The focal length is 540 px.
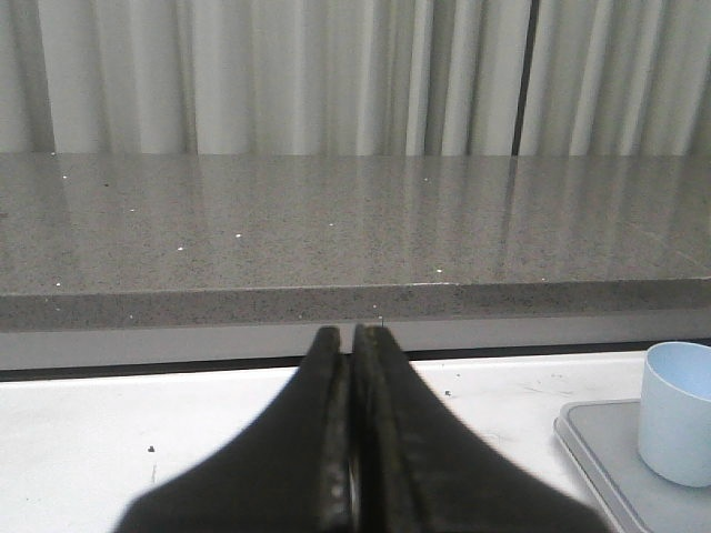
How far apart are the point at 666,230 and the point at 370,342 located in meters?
0.76

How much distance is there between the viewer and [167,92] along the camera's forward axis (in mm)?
1098

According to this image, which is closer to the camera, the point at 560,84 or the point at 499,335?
the point at 499,335

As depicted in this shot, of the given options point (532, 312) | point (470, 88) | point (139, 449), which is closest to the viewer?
point (139, 449)

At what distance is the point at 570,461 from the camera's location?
0.47 metres

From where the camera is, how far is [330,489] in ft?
0.21

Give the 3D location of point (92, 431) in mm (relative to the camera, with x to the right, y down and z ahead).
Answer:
(-235, 169, 490)

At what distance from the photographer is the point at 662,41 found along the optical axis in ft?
3.79

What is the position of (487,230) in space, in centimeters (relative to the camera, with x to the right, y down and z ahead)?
(17.5, -1.5, 73.1)

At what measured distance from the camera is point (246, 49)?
1.09 meters

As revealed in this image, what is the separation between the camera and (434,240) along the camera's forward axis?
2.266ft

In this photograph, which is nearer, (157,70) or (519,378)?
(519,378)

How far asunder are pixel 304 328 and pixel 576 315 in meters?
0.30

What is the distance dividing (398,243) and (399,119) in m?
0.56

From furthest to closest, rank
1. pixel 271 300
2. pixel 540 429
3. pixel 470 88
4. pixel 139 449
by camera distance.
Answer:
pixel 470 88, pixel 271 300, pixel 540 429, pixel 139 449

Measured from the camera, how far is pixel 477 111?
3.891ft

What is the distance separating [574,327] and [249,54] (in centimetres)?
81.6

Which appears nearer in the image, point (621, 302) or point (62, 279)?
point (62, 279)

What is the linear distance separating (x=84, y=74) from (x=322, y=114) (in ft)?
1.52

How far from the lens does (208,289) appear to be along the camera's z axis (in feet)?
1.80

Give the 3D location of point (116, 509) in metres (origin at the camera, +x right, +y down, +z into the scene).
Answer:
(-0.181, 0.201, 0.413)

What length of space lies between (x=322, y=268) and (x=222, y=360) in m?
0.14

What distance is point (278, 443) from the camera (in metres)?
0.07
